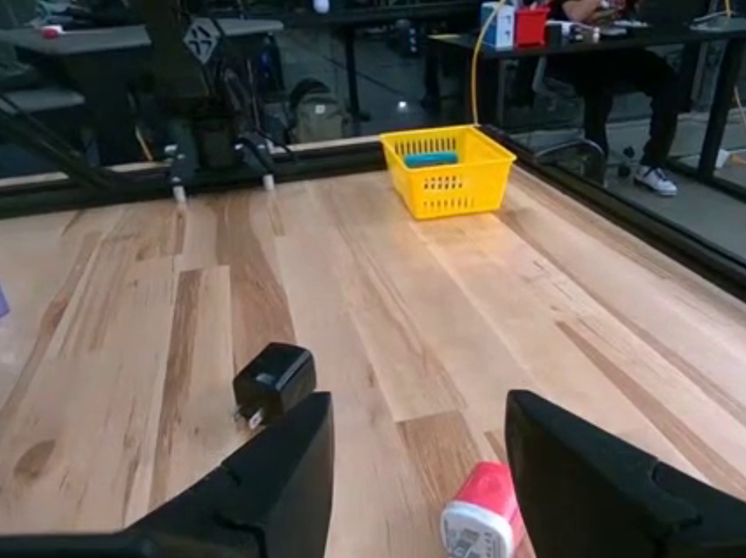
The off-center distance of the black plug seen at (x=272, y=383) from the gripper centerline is 2.6 in left.
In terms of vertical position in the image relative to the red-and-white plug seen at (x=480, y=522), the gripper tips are further up.
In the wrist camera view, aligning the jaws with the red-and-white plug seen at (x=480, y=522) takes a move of 1.2 in right and 3.8 in down.
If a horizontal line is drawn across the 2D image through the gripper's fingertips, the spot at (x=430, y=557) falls below it.
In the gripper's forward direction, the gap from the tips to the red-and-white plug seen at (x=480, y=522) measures 3.2 in.
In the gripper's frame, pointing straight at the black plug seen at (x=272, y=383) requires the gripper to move down.
